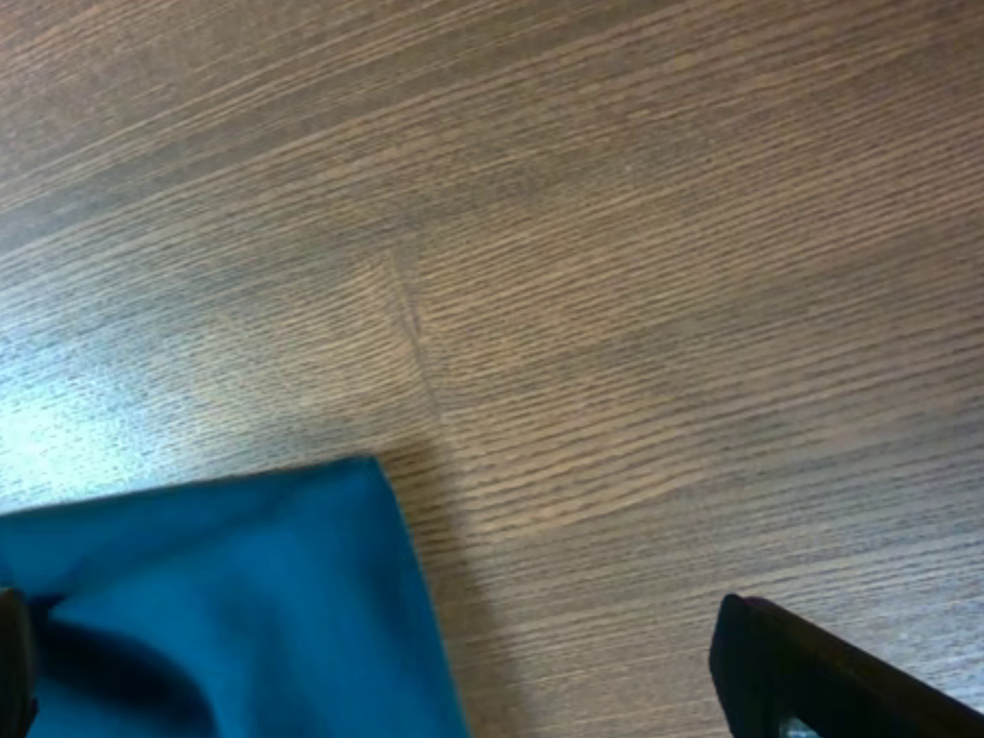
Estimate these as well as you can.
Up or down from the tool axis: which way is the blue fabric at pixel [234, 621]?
down
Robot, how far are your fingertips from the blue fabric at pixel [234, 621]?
roughly 16.1cm
